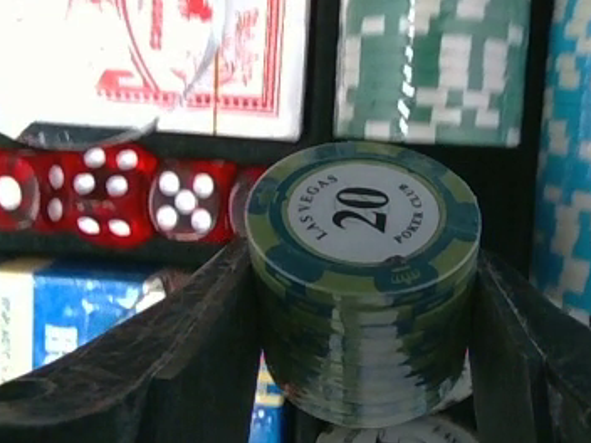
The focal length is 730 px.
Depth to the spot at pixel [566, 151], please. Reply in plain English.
It's about 13.8 cm away.
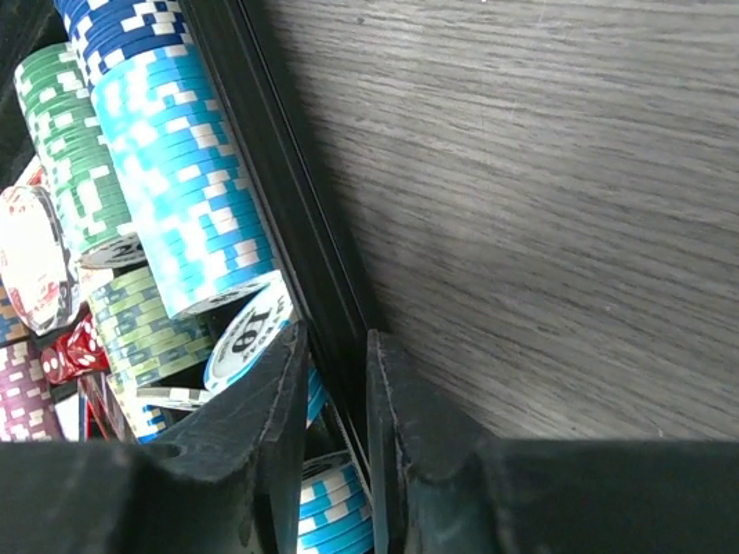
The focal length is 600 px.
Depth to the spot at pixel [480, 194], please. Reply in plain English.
It's about 14.8 cm away.
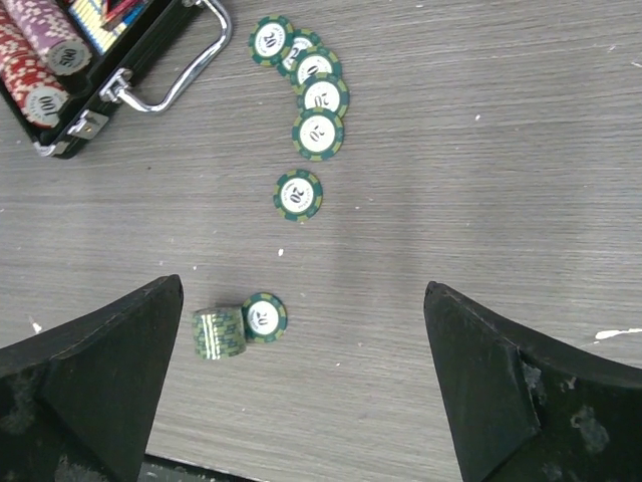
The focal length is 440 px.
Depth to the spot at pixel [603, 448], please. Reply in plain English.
It's about 6.2 cm away.
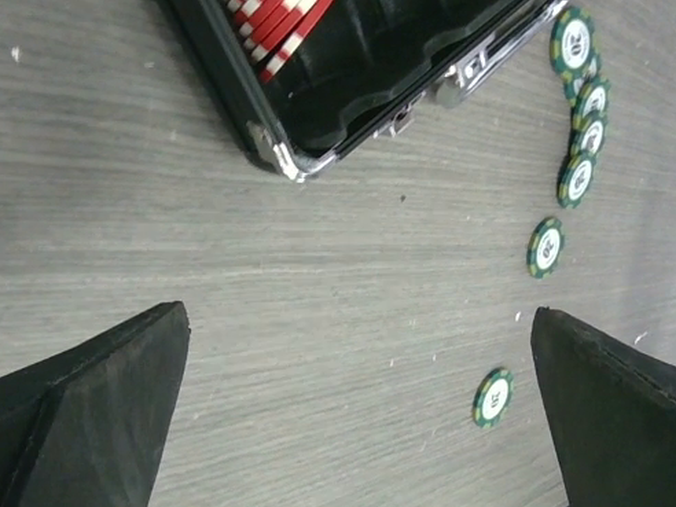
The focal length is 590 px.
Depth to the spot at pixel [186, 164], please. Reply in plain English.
It's about 20.1 cm away.
